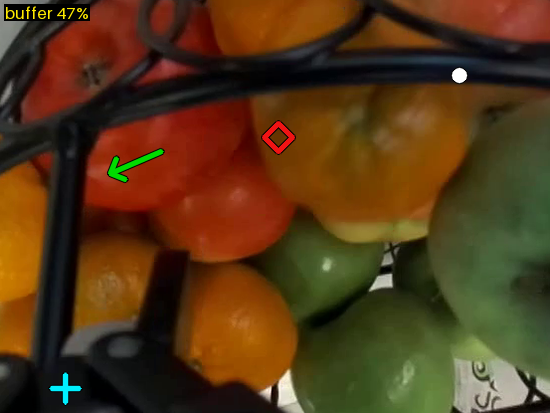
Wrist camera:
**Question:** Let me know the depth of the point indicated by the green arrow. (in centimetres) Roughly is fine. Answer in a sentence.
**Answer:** The camera sees the point indicated by the green arrow at a depth of 20 cm.

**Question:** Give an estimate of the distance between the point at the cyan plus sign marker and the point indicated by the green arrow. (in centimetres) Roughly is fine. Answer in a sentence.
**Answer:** Taking depth into account, the point at the cyan plus sign marker and the point indicated by the green arrow are 10 cm apart.

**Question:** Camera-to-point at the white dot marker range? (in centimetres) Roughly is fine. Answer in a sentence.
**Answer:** The picture puts the point at the white dot marker at a depth of 14 cm.

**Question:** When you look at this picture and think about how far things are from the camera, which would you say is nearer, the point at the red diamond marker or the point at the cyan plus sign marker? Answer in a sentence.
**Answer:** Of the point at the red diamond marker and the point at the cyan plus sign marker, the one in front from the camera's view is the point at the cyan plus sign marker.

